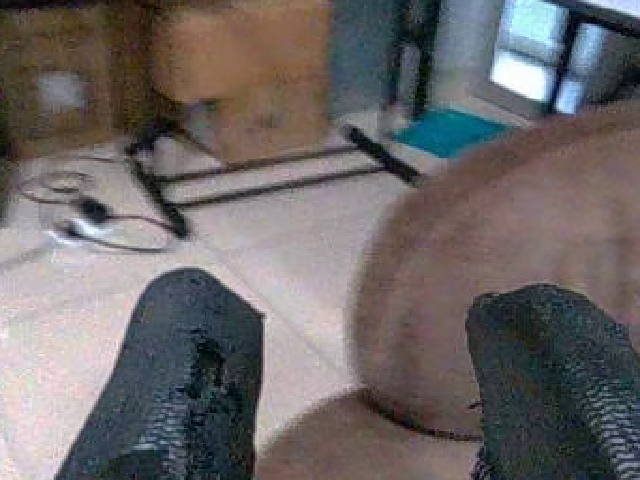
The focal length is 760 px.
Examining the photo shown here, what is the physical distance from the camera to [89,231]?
5.299 feet

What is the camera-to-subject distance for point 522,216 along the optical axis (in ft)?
2.297

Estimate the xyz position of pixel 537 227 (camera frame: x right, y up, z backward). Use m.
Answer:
(0.200, 0.011, -0.699)

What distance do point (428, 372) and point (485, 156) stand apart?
8.39 inches

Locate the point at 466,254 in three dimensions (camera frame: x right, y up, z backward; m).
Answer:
(0.135, -0.014, -0.699)

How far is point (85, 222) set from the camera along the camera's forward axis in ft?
5.323

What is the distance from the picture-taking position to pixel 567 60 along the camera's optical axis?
103.8 cm

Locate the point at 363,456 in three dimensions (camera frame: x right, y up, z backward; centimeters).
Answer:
(4.2, -20.8, -72.9)

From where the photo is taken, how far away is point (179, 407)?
2.68 inches

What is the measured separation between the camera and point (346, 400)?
2.679 feet

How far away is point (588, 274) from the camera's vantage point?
2.291ft

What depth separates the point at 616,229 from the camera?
0.695m

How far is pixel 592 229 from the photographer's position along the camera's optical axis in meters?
0.697
